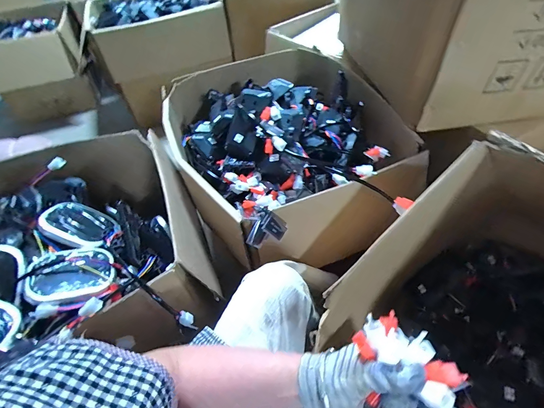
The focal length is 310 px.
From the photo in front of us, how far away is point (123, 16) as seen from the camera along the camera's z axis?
4.257 feet

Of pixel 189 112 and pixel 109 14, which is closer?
pixel 189 112

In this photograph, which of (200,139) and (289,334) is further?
(200,139)

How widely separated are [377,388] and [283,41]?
133.8cm

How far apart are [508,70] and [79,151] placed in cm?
100.4

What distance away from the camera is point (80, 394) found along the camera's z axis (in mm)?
220

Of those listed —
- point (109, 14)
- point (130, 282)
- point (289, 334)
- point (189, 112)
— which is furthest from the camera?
point (109, 14)

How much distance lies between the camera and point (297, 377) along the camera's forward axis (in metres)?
0.34

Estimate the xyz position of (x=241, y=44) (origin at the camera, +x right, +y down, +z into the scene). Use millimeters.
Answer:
(-149, -794, 1534)

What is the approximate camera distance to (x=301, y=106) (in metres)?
0.85

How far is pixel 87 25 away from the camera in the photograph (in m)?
1.25

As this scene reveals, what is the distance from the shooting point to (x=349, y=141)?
2.554ft

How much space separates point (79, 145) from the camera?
81.5 centimetres

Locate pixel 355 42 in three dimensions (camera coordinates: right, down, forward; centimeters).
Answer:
(25.4, -49.4, 94.2)

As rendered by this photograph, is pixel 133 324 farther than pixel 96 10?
No

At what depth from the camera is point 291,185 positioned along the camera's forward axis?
2.279ft

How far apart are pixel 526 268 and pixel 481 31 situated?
56.1 centimetres

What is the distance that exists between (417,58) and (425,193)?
328 mm

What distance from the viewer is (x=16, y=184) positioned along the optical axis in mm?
827

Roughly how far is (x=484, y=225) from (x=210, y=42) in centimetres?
135.6

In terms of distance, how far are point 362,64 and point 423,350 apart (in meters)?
0.90

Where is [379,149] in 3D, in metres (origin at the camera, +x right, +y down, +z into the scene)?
(0.255, -0.130, 0.731)

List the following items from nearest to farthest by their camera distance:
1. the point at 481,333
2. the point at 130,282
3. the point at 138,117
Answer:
1. the point at 130,282
2. the point at 481,333
3. the point at 138,117
